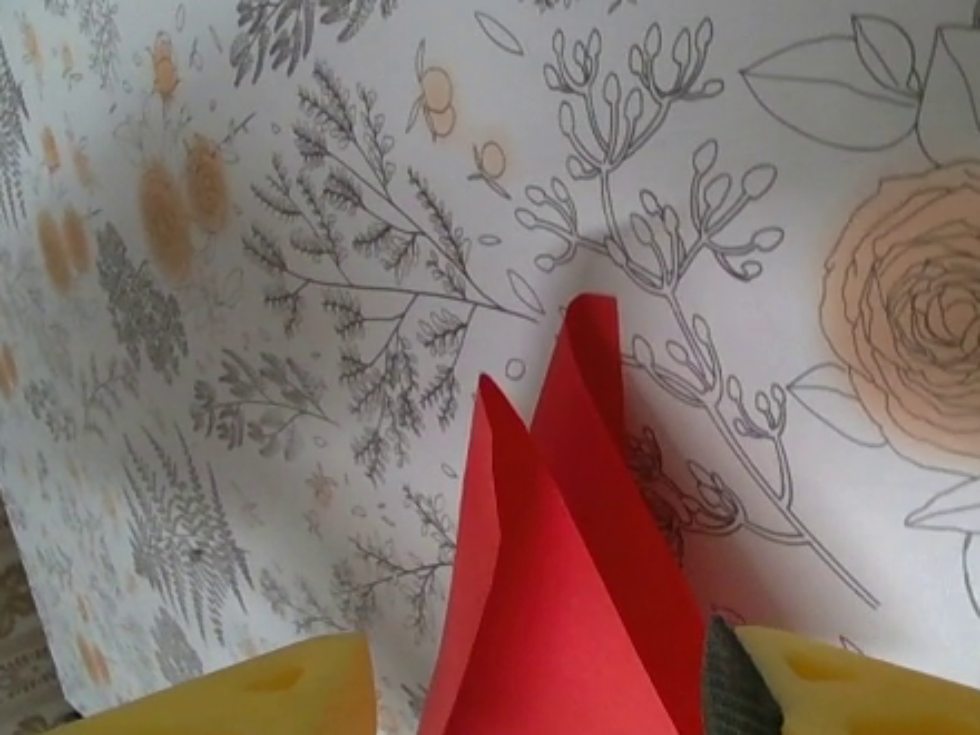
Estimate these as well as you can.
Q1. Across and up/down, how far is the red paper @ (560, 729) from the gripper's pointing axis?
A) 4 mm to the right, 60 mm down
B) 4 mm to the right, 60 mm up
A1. A

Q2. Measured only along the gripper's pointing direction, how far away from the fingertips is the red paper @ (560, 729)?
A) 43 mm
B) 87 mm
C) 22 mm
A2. A

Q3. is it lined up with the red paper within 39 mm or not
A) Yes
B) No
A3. B

